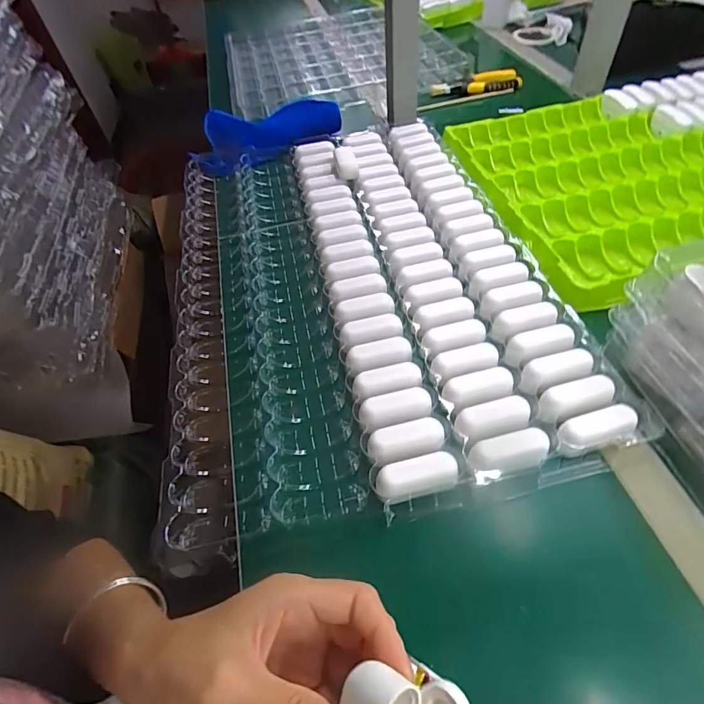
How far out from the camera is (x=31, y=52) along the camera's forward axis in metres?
0.90

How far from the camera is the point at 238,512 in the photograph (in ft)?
1.10

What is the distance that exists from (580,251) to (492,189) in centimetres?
14.0

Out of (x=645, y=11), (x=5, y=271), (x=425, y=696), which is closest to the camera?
(x=425, y=696)

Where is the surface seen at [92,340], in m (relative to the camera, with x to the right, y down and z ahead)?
(-0.519, -0.022, 0.856)

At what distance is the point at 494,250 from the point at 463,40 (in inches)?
36.89

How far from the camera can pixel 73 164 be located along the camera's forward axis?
0.96 m

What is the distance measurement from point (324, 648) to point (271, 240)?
0.45m

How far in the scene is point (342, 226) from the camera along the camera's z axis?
513mm

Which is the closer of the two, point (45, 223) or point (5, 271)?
point (5, 271)

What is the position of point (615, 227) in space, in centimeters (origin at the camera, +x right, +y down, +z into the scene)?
(30.0, -14.2, 46.4)

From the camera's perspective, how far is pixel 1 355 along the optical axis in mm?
730

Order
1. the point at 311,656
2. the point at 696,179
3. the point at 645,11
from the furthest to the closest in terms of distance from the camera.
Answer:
the point at 645,11 > the point at 696,179 > the point at 311,656

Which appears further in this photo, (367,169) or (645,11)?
(645,11)

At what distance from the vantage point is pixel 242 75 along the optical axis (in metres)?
0.95

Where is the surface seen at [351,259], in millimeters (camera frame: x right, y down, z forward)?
(0, -105, 473)

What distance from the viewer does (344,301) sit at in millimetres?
436

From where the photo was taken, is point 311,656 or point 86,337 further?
point 86,337

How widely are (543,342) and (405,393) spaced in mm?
140

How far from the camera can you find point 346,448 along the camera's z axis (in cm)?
36.3

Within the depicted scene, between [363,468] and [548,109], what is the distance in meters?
0.65

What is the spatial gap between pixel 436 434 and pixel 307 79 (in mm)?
849

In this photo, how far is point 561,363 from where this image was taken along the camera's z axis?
36.3 cm
